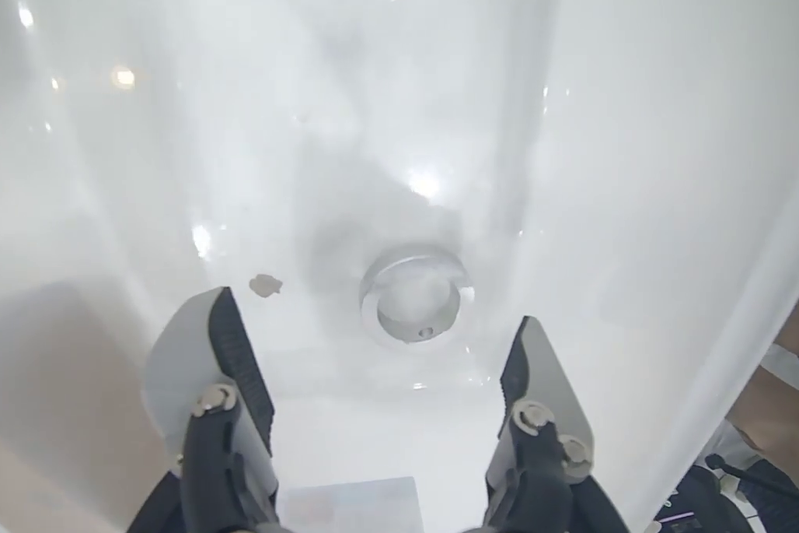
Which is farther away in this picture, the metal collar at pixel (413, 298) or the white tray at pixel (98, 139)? metal collar
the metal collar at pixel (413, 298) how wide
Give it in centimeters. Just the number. 5.2
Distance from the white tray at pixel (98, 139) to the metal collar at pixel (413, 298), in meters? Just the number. 0.142
